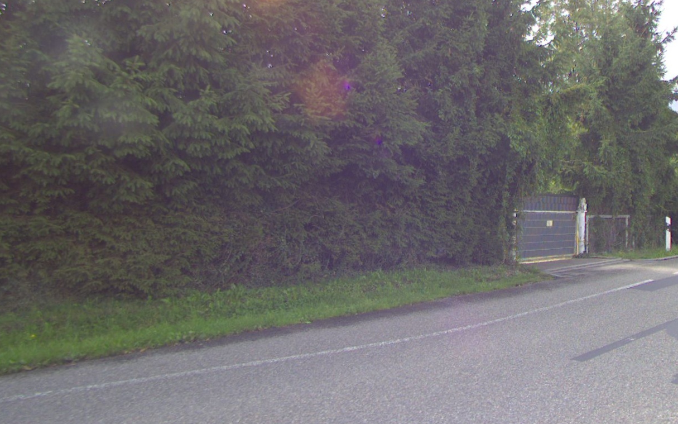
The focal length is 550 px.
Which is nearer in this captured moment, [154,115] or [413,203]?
[154,115]

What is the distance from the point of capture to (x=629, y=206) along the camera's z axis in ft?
58.2

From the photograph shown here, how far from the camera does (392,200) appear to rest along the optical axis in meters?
11.4

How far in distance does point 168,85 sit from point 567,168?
12.6 meters

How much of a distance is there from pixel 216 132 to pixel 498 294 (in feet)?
16.2

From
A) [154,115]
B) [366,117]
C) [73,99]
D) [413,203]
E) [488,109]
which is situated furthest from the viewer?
[488,109]

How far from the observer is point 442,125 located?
1120cm

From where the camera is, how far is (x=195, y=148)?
298 inches

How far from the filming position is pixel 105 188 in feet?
24.9

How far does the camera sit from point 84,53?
6925 mm

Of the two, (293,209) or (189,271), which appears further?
(293,209)

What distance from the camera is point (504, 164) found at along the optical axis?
472 inches

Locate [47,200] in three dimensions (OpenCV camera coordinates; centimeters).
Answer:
(-368, -15, 760)

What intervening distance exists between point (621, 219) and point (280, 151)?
13188 millimetres

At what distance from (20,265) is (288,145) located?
3.72m

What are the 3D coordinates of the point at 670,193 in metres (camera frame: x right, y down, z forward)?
(11.91, -0.62, 18.40)

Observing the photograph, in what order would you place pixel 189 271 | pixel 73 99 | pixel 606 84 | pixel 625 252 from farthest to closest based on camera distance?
pixel 606 84 → pixel 625 252 → pixel 189 271 → pixel 73 99

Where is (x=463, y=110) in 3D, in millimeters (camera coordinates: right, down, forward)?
(2843, -2234, 12236)

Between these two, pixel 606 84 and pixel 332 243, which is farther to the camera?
pixel 606 84

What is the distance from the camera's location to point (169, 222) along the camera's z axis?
8.27 m

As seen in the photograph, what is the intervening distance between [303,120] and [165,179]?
6.91 feet

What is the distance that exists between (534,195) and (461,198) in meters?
2.70

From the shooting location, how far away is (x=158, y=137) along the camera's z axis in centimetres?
725
